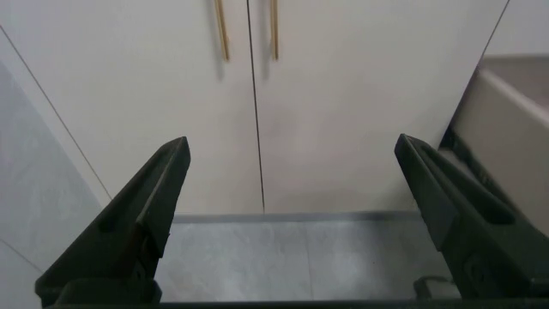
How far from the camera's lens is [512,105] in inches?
16.73

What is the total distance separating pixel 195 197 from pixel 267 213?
0.622 feet

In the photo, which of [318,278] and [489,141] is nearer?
[489,141]

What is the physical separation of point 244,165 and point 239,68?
222 mm

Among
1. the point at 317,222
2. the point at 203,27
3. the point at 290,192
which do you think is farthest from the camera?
the point at 317,222

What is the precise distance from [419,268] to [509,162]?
1.259 ft

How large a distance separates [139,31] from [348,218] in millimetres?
688

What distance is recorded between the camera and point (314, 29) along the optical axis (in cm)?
42.3

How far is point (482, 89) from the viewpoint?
1.587 feet

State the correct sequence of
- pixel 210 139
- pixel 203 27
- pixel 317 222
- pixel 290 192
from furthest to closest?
pixel 317 222 → pixel 290 192 → pixel 210 139 → pixel 203 27

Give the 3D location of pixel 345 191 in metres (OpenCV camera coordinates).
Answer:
(0.182, 0.079, 0.674)

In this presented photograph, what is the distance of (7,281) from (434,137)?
2.731 feet

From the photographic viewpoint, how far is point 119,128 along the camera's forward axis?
0.537m

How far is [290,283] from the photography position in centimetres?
68.5

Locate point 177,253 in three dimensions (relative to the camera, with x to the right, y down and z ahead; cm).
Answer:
(-25.6, 25.7, 74.7)

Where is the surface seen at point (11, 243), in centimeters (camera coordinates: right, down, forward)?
(-44.1, 14.1, 45.8)

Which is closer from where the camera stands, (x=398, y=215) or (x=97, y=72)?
(x=97, y=72)

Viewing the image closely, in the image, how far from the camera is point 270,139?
22.24 inches

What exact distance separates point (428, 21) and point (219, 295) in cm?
71.0

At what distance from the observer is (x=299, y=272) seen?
0.704 metres

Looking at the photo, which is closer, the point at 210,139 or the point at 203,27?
the point at 203,27

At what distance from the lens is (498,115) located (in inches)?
17.76

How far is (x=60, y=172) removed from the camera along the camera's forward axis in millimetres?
556
